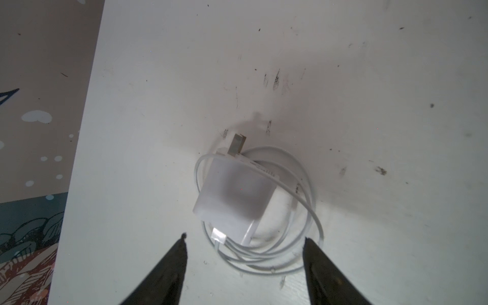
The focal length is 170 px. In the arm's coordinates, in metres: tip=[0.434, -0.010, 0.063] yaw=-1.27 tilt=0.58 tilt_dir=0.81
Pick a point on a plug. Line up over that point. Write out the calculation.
Plug: pixel (232, 195)
Going straight down, the gripper lands at: (253, 226)
Gap right in the image ~ -0.016 m
Gap up in the image ~ 0.021 m
Image right, in the arm's axes = (cos(yaw), sin(yaw)) = (cos(-1.27), sin(-1.27)) = (0.296, -0.955)
Image up, in the arm's axes = (-sin(yaw), cos(yaw)) = (0.955, 0.296)
Move = gap right * image right + gap up * image up = -0.016 * (0.296, -0.955) + 0.021 * (0.955, 0.296) = (0.015, 0.021) m
Goal = tip + move = (0.434, -0.010) + (0.015, 0.021) = (0.449, 0.011) m
Distance to move = sqrt(0.015**2 + 0.021**2) = 0.026 m
Lined up already (within 0.02 m)? 0.026 >= 0.02, so no
